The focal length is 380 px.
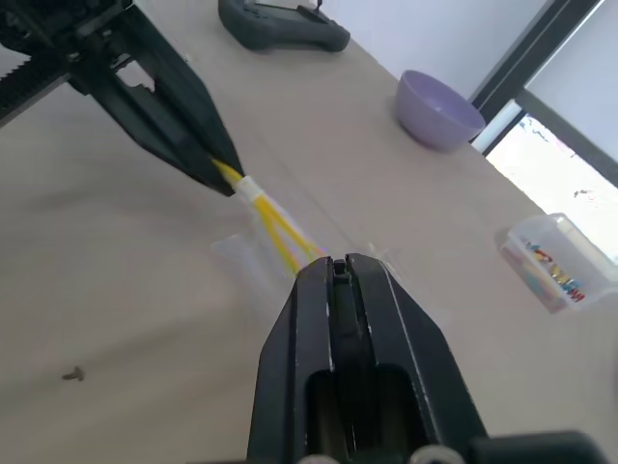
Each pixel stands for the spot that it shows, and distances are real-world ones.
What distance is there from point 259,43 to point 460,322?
37.0cm

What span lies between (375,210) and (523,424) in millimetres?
200

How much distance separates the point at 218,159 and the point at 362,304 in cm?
12.3

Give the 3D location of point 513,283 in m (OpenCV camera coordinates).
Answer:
(0.214, 0.055, 0.390)

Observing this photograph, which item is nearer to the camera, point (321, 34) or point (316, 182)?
point (316, 182)

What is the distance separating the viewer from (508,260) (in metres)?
0.406

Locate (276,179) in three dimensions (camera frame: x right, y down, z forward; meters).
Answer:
(-0.023, -0.041, 0.308)

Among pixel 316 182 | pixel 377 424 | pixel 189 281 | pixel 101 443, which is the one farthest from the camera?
pixel 316 182

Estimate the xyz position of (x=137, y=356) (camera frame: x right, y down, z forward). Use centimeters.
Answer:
(-7.9, 5.9, 17.7)

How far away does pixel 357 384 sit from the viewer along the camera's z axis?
0.212ft

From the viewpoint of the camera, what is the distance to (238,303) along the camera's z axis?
0.221 meters

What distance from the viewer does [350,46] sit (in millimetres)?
623

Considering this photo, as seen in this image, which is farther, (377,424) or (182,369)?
(182,369)

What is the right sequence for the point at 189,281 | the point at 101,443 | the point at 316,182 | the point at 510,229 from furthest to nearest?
the point at 510,229 > the point at 316,182 > the point at 189,281 > the point at 101,443

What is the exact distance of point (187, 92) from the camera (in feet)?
0.548

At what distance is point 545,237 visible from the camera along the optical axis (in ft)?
1.393

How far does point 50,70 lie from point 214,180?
3.16 inches

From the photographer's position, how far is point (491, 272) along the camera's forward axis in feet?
1.261

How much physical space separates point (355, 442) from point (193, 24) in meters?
0.456

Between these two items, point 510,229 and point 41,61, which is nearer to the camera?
point 41,61

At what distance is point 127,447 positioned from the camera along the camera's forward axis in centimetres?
15.4

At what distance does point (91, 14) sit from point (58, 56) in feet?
0.073

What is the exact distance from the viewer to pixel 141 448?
155 mm
